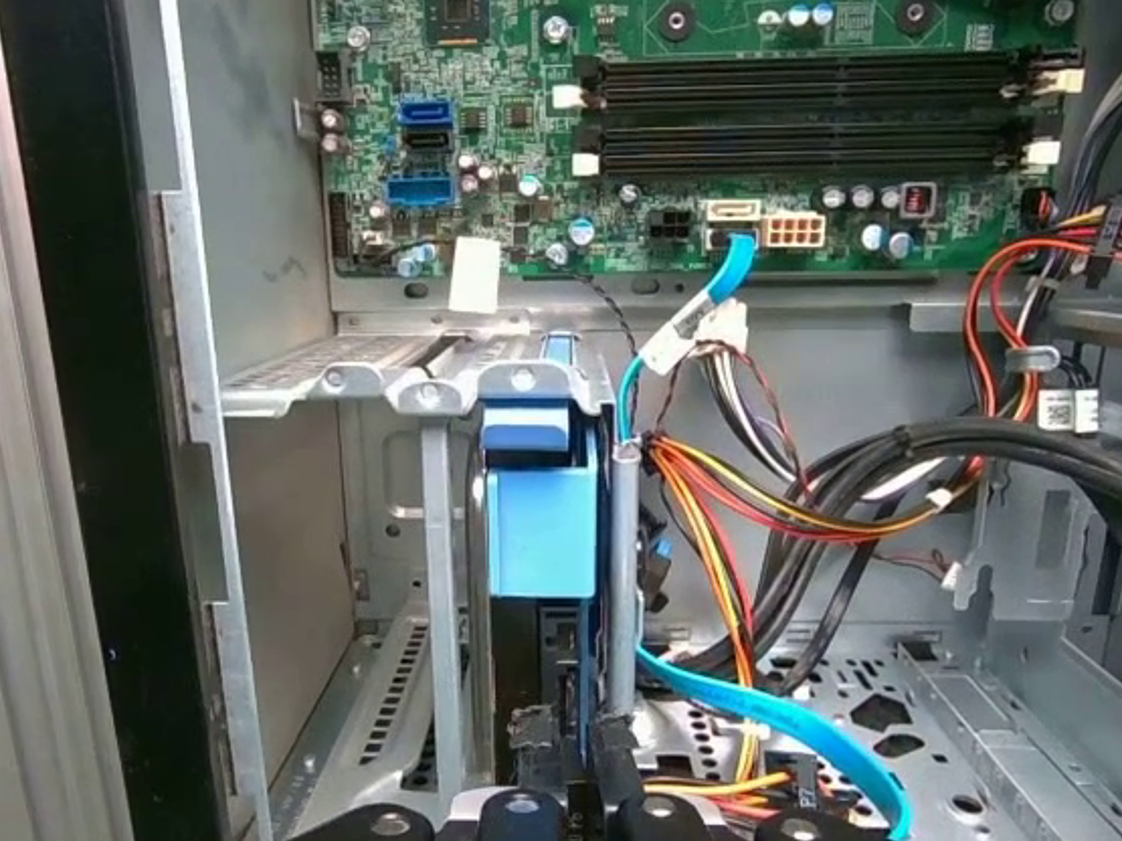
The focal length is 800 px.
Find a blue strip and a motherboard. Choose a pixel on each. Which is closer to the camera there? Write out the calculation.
Blue strip: pixel (817, 732), depth ≈ 19.0 cm
Motherboard: pixel (597, 116), depth ≈ 26.1 cm
Depths: 19.0 < 26.1
Answer: blue strip
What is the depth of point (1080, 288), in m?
0.254
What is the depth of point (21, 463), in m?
0.335
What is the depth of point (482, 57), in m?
0.266
